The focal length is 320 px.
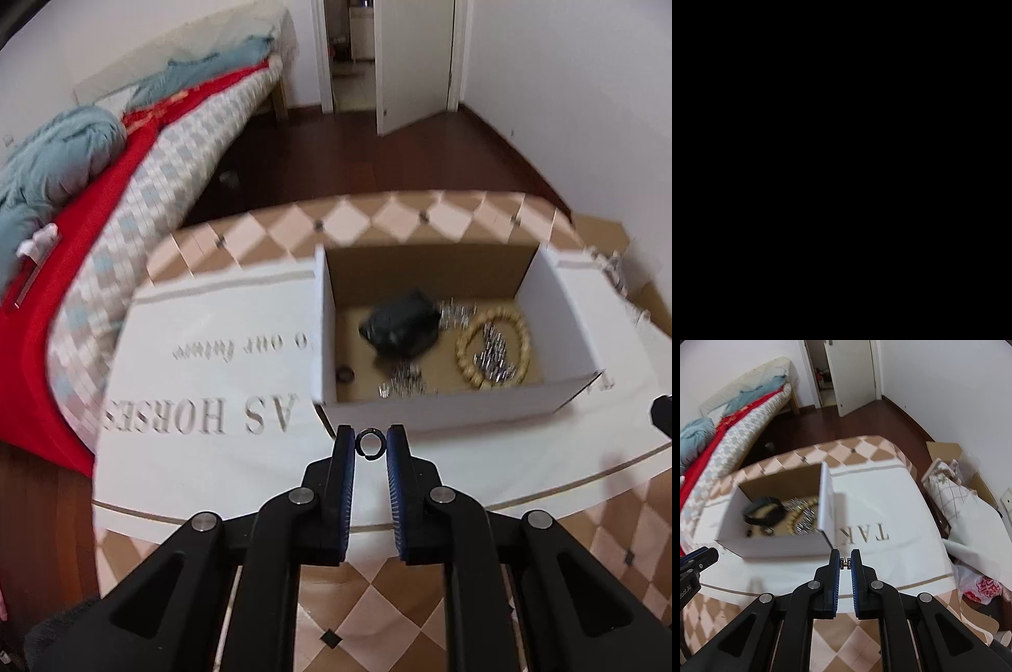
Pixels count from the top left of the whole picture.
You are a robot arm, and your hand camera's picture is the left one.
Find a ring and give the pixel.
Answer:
[369,444]

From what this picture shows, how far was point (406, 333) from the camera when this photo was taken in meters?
0.226

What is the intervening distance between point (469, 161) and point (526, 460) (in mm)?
1531

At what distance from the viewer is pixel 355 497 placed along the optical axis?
199 millimetres

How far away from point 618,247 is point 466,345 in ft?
2.693

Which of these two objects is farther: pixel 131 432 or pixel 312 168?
pixel 312 168

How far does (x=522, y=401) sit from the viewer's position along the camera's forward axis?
0.175 metres

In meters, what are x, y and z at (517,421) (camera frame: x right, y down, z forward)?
(0.139, 0.066, 0.210)

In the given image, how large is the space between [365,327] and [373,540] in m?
0.146

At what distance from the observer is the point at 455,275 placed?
251 millimetres

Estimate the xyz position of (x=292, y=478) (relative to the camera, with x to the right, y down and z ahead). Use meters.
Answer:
(-0.033, 0.102, 0.210)

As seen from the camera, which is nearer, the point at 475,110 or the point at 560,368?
the point at 560,368

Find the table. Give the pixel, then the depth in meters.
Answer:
(211,474), 0.217 meters

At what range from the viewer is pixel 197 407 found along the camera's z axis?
24.9 cm

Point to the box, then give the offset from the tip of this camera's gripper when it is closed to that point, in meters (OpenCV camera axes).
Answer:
(449,408), offset (0.053, 0.002, 0.047)

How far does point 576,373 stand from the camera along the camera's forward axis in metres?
0.175

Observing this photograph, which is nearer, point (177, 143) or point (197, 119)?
point (177, 143)

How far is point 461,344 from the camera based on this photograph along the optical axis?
0.806ft

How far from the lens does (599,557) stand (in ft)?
0.438

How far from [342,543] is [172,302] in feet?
1.076
